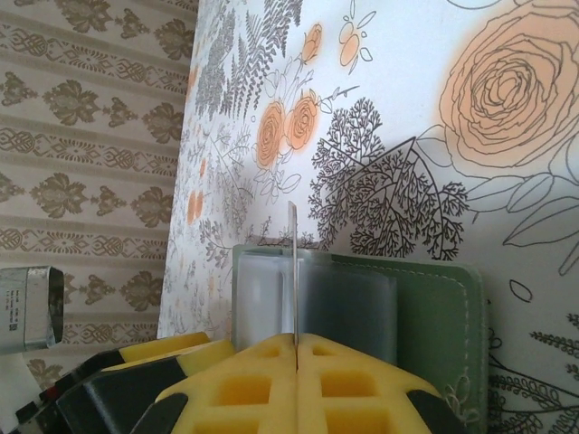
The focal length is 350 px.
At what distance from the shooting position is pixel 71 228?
21.17 inches

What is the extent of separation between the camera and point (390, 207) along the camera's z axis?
0.112 meters

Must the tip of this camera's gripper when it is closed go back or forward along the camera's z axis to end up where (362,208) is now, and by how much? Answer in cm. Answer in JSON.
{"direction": "forward", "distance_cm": 3.2}

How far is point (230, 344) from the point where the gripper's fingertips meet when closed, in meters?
0.101

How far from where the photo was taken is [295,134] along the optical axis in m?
0.180

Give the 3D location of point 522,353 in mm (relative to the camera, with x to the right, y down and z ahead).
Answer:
(48, 28, 72)

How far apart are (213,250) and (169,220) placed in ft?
1.103

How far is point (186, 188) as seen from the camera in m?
0.436

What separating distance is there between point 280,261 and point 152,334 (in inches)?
21.17

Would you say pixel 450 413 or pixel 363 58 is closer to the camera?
pixel 450 413

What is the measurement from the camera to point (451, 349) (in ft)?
0.262

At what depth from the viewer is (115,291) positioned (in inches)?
22.44

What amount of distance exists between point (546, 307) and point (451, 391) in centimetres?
2.8

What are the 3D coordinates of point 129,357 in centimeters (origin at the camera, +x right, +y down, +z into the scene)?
(-11.4, 9.9, 24.5)

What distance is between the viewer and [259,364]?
0.073 m

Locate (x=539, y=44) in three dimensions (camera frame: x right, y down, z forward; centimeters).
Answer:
(5.4, -3.8, 7.6)

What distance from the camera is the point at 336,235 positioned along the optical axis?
0.137 m

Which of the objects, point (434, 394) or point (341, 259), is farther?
point (341, 259)

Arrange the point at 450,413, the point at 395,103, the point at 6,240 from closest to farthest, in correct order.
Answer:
the point at 450,413
the point at 395,103
the point at 6,240

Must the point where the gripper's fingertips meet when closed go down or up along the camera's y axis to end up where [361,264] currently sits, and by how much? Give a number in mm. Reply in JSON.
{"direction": "up", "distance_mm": 20}

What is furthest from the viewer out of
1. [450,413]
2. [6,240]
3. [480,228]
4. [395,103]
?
[6,240]

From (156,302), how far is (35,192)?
24.8cm

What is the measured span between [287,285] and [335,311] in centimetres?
3.0

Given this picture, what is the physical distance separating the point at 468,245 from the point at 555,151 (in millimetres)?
28

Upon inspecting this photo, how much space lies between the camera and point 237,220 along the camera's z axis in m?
0.247

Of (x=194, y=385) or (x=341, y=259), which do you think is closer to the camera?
(x=194, y=385)

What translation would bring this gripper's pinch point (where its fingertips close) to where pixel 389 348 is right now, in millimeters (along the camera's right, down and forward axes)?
(25, -1, 0)
